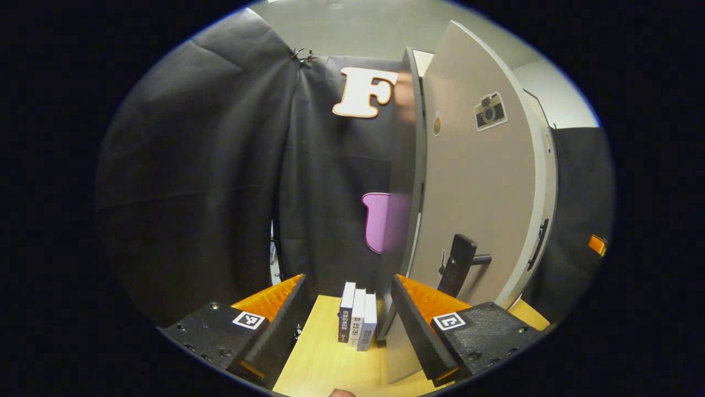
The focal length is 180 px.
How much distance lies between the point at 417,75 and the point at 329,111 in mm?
413

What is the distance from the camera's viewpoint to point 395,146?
527mm

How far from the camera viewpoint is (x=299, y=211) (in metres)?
0.64

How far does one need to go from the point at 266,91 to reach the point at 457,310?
0.65 meters

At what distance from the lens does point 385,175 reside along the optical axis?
2.070 feet

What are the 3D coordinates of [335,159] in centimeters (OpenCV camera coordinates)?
(-5.9, -17.8, 64.0)

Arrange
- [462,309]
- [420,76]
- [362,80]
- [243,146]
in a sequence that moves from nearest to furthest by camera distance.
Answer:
[462,309] < [420,76] < [243,146] < [362,80]

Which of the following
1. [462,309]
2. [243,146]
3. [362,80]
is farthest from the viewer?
[362,80]

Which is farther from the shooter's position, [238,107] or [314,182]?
[314,182]

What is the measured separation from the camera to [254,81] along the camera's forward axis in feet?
1.07

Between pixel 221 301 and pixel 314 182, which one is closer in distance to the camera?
pixel 221 301

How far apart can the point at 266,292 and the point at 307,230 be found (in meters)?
0.58

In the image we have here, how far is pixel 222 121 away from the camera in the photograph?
0.28 m

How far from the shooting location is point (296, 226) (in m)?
0.64

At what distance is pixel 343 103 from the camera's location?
585 millimetres

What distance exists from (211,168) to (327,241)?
1.725ft

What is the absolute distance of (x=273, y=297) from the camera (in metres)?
0.09

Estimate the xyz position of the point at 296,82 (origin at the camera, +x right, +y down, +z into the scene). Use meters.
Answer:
(-0.236, -0.573, 0.562)

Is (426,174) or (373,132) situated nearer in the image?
(426,174)

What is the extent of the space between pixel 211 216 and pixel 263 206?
0.21 meters

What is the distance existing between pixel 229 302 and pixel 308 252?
0.40 meters

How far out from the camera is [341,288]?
2.372ft

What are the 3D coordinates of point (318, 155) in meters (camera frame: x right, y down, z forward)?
(-0.123, -0.194, 0.631)
